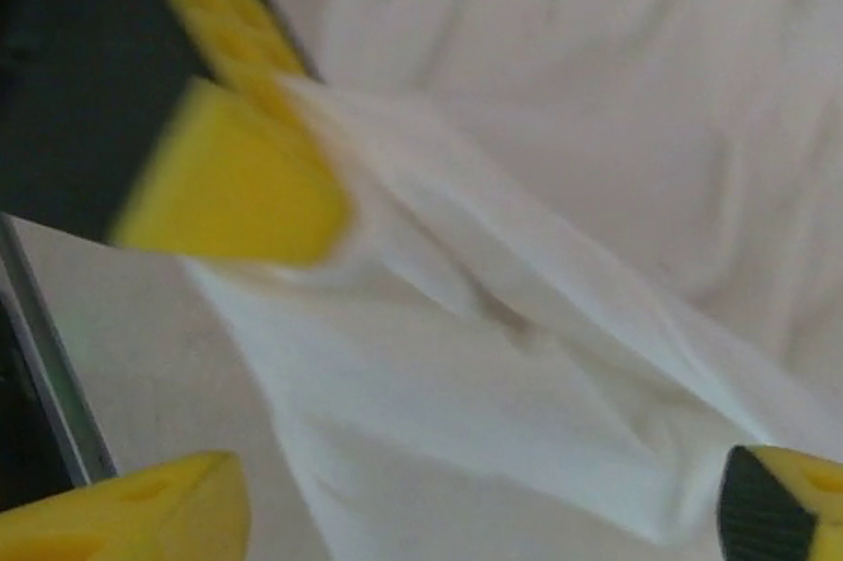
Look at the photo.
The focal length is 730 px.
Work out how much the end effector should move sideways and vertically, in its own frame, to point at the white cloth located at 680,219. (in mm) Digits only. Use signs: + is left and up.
[-89, -72]
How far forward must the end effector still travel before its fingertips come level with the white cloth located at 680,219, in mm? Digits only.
221
